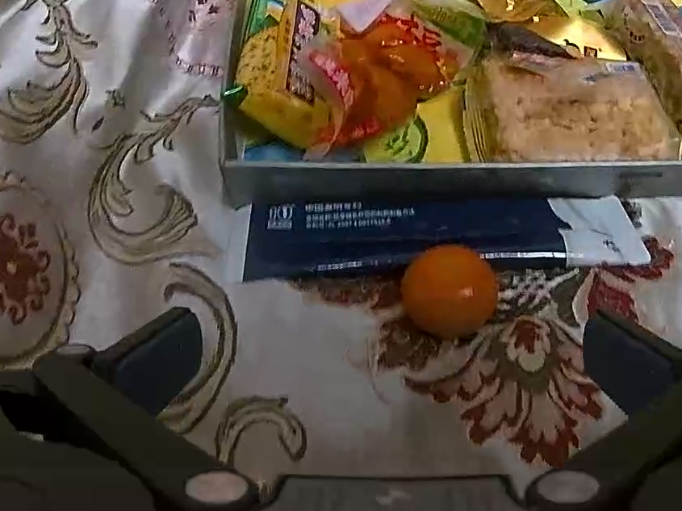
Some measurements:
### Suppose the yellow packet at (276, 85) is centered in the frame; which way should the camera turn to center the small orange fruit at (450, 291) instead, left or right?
Right

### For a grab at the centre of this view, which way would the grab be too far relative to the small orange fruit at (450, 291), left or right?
Left

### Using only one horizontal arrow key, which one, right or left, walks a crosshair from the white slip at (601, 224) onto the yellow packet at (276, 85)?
Left

